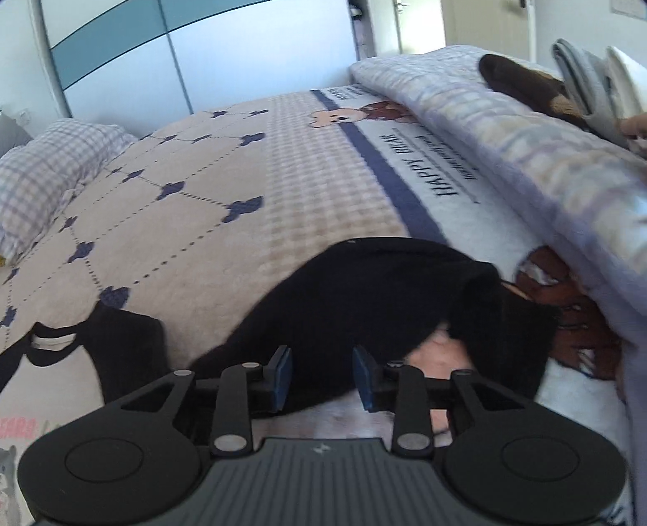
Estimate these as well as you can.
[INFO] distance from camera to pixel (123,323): 23.6 centimetres
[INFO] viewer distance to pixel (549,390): 14.3 centimetres
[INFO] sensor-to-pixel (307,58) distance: 124.7 centimetres
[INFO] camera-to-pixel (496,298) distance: 17.1 centimetres
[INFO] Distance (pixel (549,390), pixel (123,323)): 33.6 centimetres
